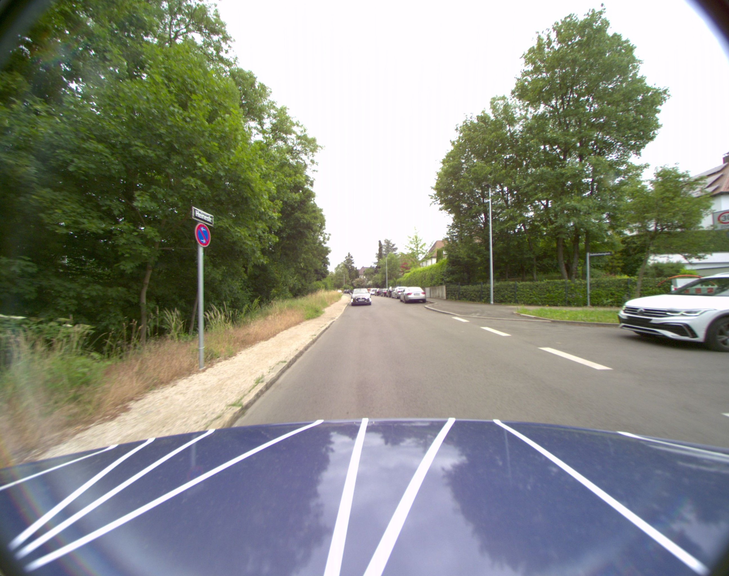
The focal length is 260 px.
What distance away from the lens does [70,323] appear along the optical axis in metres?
6.63

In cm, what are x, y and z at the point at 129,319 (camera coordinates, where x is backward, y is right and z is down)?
(-852, -787, 94)

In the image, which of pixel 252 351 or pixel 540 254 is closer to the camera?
pixel 252 351

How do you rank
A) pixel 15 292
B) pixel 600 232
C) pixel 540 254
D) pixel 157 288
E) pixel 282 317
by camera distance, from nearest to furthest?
pixel 15 292 → pixel 157 288 → pixel 282 317 → pixel 600 232 → pixel 540 254

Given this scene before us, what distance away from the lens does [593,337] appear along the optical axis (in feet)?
24.7

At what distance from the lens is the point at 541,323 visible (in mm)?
9767

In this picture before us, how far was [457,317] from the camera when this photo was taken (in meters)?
12.6

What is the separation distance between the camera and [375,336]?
8747 millimetres

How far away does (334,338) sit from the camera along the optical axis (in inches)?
339

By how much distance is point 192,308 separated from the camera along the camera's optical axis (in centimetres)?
1186

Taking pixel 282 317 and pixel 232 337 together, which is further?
pixel 282 317

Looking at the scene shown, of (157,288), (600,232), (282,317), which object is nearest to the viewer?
(157,288)

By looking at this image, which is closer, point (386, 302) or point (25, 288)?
point (25, 288)

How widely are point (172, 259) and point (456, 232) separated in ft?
66.7

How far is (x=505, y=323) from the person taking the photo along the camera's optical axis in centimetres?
1034

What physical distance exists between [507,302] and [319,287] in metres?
21.0

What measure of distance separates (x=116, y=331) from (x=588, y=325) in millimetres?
14803

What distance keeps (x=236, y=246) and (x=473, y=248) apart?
17.2 meters

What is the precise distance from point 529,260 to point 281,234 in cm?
1867

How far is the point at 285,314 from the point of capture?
12664 millimetres

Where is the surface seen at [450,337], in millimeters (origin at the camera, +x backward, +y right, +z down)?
(-8153, 2694, 1475)

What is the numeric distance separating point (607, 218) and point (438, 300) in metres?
13.0

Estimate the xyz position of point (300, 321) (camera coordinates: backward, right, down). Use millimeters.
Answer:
(-12317, -3156, 1443)
